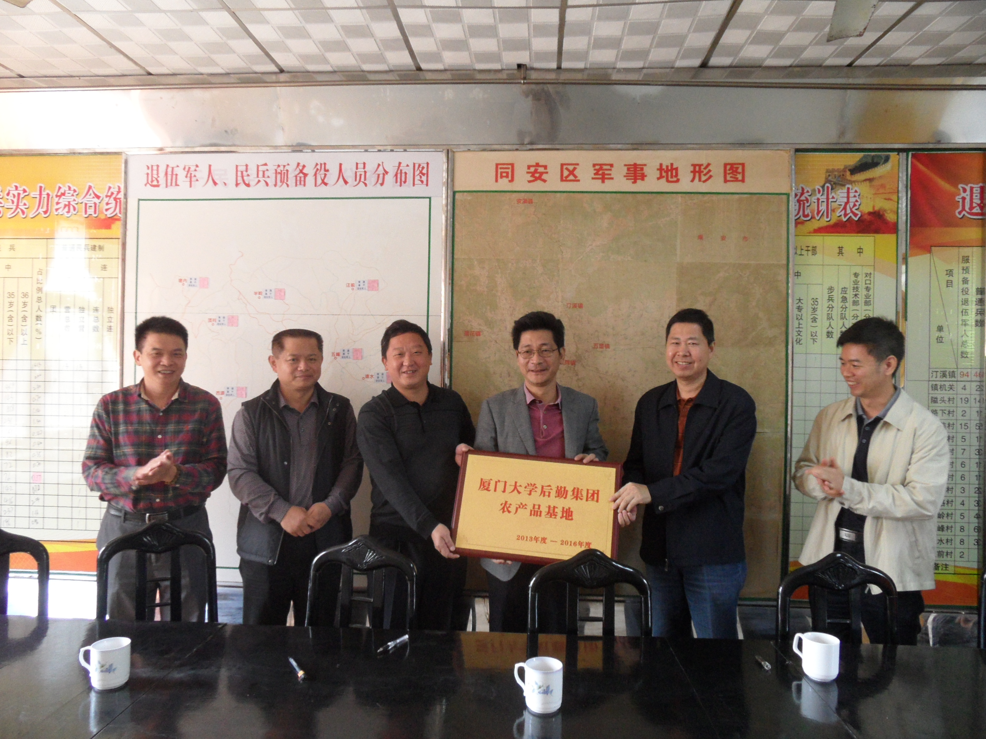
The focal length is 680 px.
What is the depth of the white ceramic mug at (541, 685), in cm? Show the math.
Edge pixels: (540, 656), (540, 714)
Physical size ~ 12.2 cm
Size in the image = 714 - 656 = 58 px
Depth = focal length * physical size / size in the image = 680 * 12.2 / 58 = 143.0 cm
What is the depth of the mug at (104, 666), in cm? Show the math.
Edge pixels: (105, 638), (105, 689)
Physical size ~ 11.4 cm
Size in the image = 689 - 638 = 51 px
Depth = focal length * physical size / size in the image = 680 * 11.4 / 51 = 152.0 cm
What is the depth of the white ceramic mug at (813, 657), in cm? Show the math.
Edge pixels: (816, 631), (816, 680)
Physical size ~ 11.7 cm
Size in the image = 680 - 631 = 49 px
Depth = focal length * physical size / size in the image = 680 * 11.7 / 49 = 162.4 cm
